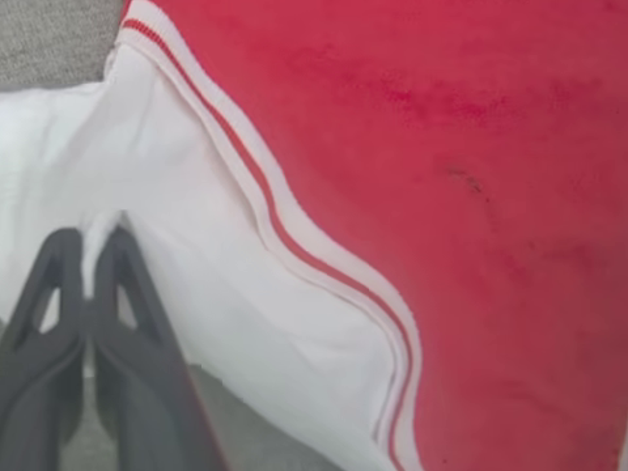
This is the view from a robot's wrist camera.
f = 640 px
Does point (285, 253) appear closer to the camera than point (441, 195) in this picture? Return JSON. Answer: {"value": true}
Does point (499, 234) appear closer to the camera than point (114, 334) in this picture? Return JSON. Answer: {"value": false}
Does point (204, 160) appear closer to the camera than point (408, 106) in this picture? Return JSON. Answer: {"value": true}
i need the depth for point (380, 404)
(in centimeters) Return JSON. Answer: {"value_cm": 17.0}
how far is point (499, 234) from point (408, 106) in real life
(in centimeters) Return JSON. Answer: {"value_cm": 4.7}
